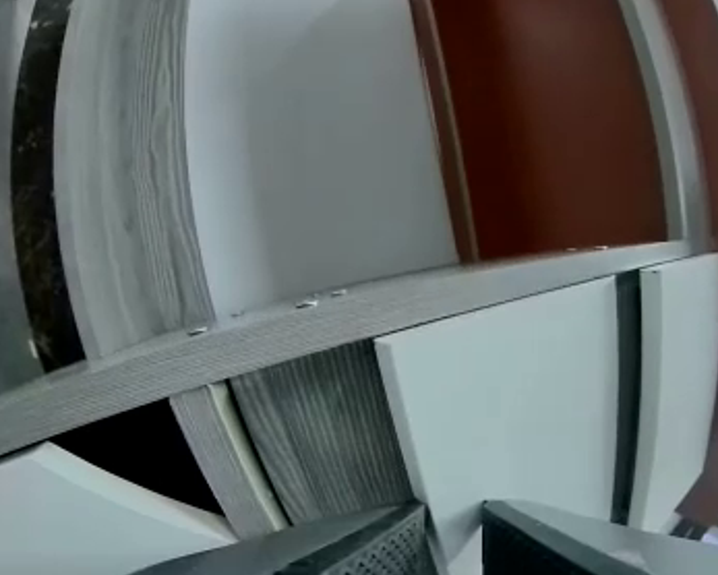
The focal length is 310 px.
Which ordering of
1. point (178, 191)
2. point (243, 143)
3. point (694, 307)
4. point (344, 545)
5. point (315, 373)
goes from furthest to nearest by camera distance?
point (243, 143)
point (178, 191)
point (694, 307)
point (315, 373)
point (344, 545)

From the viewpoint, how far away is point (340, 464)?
0.091 metres

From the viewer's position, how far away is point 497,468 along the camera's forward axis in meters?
0.095

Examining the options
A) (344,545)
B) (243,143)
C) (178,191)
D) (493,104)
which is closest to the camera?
(344,545)

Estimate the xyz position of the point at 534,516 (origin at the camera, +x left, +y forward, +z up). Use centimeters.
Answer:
(-5.2, 7.0, -7.1)

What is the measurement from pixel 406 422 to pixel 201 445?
0.060m

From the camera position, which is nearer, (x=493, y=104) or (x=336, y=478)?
(x=336, y=478)

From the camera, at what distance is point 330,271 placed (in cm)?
47.7

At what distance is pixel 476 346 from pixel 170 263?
0.945 ft

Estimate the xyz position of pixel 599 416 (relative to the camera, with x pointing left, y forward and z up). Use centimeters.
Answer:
(-10.9, 10.7, -5.8)

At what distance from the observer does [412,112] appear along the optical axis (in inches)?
20.53

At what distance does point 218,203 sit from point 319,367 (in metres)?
0.416

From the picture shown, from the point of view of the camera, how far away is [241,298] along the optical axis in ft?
1.435

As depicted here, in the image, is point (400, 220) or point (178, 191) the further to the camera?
point (400, 220)

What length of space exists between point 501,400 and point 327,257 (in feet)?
1.314

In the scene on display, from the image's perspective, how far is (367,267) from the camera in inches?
19.42

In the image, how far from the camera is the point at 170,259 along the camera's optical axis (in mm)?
288

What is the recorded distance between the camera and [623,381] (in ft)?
0.371

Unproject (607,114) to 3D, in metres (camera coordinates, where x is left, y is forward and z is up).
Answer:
(-0.221, 0.229, 0.181)

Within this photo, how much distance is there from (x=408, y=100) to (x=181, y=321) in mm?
485

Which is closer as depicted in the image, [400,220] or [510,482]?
[510,482]

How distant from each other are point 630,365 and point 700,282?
0.082m

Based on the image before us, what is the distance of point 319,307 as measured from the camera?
0.270 feet
